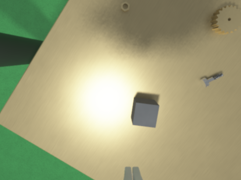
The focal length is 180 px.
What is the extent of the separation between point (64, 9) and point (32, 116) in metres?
0.235

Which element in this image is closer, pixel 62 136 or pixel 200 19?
pixel 200 19

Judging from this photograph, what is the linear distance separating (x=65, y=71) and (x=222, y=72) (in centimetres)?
33.3

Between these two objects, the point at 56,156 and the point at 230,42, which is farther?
the point at 56,156

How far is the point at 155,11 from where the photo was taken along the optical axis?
1.176 ft

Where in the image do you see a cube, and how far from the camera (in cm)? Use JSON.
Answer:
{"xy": [144, 112], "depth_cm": 35.0}

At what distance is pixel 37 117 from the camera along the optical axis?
0.394 m

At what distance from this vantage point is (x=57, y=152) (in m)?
0.411

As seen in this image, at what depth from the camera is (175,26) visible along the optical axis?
365mm

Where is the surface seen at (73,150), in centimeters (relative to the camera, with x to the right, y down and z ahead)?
(-10.5, 13.7, 41.1)

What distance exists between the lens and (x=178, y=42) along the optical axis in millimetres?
371

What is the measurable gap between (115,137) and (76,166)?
0.113 m

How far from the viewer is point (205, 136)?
41.2 centimetres

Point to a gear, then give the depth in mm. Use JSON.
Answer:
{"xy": [226, 20], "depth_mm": 344}

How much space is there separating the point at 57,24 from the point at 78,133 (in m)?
0.234

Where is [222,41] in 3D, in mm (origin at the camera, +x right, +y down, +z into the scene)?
(211, -100, 373)

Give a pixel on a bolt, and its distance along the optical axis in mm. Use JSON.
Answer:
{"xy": [206, 81], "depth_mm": 370}

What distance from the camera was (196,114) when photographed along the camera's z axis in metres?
0.402

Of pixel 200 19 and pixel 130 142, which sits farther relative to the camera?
pixel 130 142

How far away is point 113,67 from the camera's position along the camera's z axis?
0.378 metres
